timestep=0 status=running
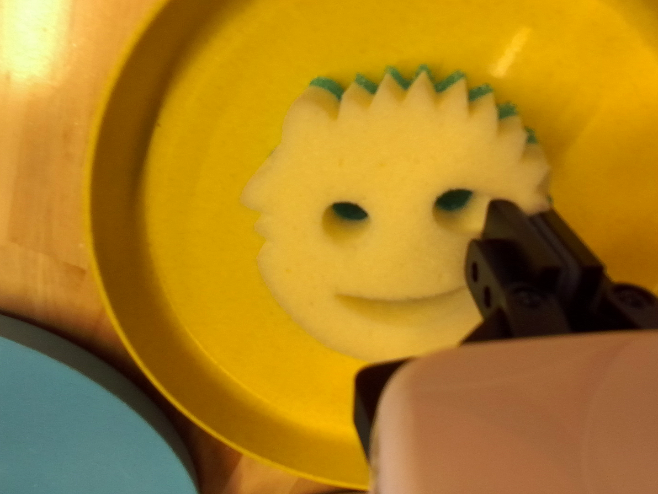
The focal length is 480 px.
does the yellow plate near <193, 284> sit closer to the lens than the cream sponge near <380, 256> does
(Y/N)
N
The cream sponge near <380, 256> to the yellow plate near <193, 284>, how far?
approx. 9.5 cm
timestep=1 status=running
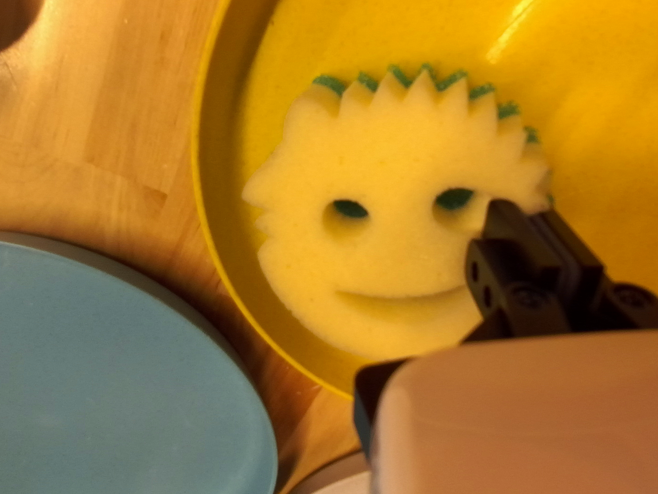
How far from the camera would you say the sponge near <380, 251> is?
approx. 16.1 cm
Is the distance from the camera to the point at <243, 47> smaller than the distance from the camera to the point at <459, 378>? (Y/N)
N
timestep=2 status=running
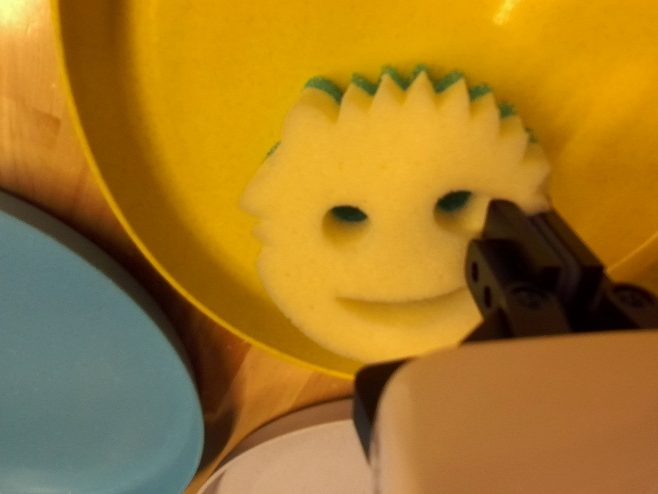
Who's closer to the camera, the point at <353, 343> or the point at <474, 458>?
the point at <474, 458>
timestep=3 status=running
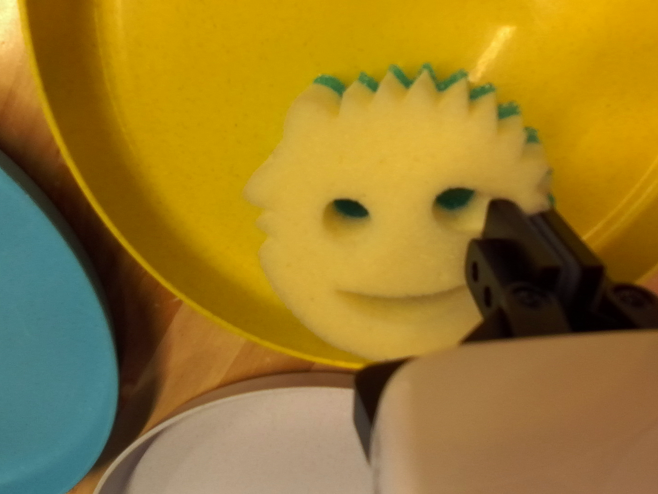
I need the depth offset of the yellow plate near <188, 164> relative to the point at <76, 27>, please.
approx. 2.7 cm
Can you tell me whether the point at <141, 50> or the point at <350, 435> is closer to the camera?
the point at <141, 50>
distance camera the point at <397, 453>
approx. 6.6 cm
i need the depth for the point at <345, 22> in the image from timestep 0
approx. 16.5 cm
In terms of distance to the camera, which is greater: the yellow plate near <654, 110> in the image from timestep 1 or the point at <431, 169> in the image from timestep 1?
the yellow plate near <654, 110> in the image from timestep 1
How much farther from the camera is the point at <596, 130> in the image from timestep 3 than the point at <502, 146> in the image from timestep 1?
4.5 cm
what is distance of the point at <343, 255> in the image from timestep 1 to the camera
approx. 16.3 cm
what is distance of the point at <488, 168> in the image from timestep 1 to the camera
approx. 14.6 cm
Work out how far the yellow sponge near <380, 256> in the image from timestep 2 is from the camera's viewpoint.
approx. 16.1 cm
